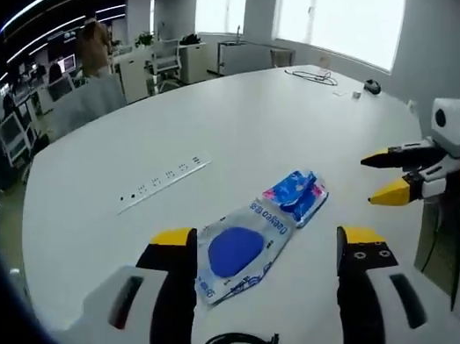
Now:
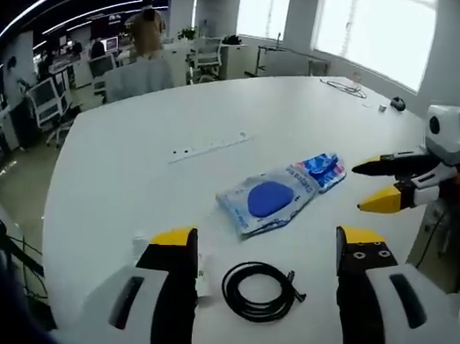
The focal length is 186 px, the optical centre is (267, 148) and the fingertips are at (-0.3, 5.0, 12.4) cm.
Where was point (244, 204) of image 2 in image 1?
[206, 262]
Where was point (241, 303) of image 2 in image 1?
out of view
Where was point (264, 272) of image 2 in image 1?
[244, 340]
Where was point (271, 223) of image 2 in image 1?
[241, 284]
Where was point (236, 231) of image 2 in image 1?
[201, 298]
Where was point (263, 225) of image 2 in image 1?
[232, 289]
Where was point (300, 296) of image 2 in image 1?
out of view
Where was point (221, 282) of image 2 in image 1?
out of view
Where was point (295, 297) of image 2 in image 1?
out of view
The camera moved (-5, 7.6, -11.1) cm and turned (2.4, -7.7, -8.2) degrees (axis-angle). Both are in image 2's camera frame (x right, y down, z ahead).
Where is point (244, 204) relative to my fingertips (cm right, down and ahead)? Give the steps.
Same point in image 1: (206, 262)
Lens distortion: too large to triangulate
Estimated depth: about 37.4 cm
Right of the camera: about -4.7 cm
Down from the camera: about 11.6 cm
From the fingertips = (right, down, depth) - fingertips = (-4.7, 11.6, 37.4) - (-0.3, 5.0, 12.4) = (-4.4, 6.6, 25.0) cm
Between the fingers? no
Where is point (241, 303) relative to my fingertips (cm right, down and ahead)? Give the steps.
Same point in image 1: out of view, so can't triangulate
Estimated depth: about 21.0 cm
Right of the camera: about -4.0 cm
Down from the camera: about 24.1 cm
From the fingertips = (right, down, depth) - fingertips = (-4.0, 24.1, 21.0) - (-0.3, 5.0, 12.4) = (-3.7, 19.1, 8.6) cm
Between the fingers? no
